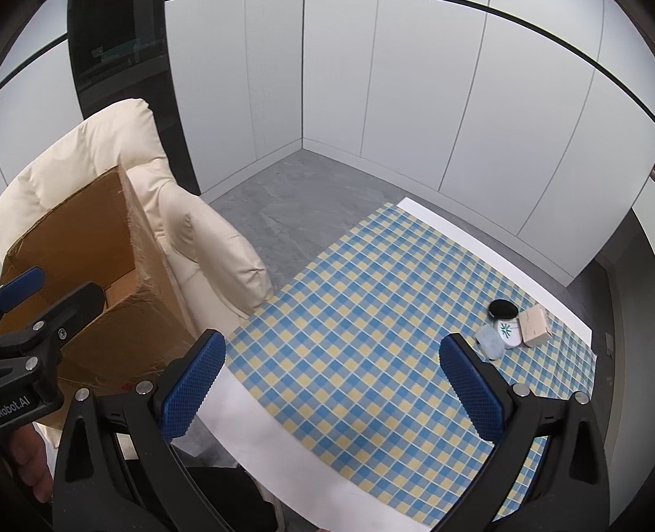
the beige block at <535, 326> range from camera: 0.28 meters
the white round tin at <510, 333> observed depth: 0.31 meters
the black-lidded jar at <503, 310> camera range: 0.33 meters
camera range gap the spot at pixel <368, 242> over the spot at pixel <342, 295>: 0.06 meters
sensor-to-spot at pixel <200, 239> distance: 0.36 meters
